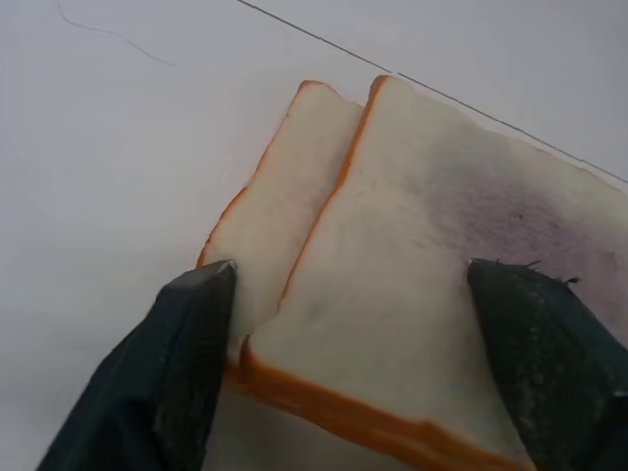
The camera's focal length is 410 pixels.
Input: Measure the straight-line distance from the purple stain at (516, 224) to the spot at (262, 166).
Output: Best guess: 2.9 inches.
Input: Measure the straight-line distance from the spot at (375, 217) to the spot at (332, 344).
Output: Best guess: 1.4 inches.
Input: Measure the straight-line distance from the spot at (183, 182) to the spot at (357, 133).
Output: Best guess: 2.2 inches.
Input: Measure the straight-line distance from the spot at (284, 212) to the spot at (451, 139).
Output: Best guess: 2.3 inches.
